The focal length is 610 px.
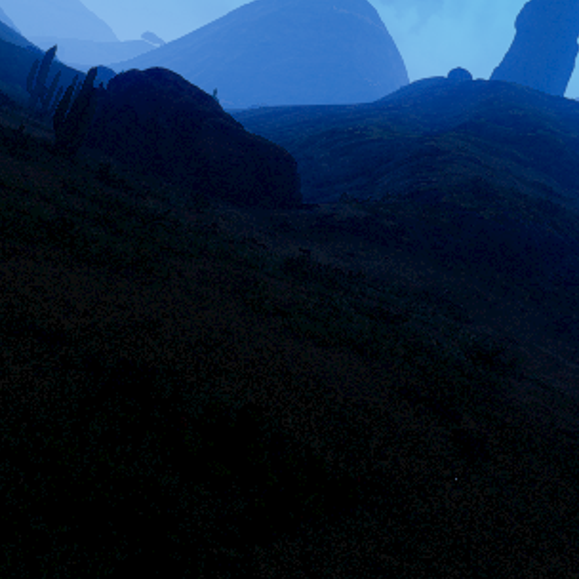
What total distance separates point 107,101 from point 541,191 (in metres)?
32.8

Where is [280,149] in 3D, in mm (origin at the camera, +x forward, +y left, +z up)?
(28611, 377, 6729)

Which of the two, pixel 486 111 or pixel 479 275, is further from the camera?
pixel 486 111

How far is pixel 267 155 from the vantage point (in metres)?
28.0

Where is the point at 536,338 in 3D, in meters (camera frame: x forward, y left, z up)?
(20.92, -8.51, -1.63)

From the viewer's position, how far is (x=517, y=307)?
2366cm

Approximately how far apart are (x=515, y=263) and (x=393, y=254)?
6.79 m

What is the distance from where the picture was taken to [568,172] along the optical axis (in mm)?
54211

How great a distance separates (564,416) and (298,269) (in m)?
6.44

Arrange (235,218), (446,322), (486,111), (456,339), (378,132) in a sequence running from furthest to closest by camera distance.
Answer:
(486,111) → (378,132) → (235,218) → (446,322) → (456,339)

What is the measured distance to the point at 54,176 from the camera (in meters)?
14.6

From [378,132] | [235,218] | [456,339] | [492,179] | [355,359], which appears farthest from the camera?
[378,132]

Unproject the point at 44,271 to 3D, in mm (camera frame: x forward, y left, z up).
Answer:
(7473, 2901, 245)

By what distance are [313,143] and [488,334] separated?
41113 mm

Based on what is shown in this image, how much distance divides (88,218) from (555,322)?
64.7 ft

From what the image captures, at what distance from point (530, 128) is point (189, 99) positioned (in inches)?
1731

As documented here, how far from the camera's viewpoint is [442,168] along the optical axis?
4004 centimetres

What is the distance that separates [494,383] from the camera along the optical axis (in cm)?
1122

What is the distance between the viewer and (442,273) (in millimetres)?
24989

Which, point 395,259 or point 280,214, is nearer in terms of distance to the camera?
point 395,259

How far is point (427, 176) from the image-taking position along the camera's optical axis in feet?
125

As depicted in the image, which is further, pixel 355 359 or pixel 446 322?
pixel 446 322

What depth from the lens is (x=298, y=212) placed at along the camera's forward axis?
2777 centimetres
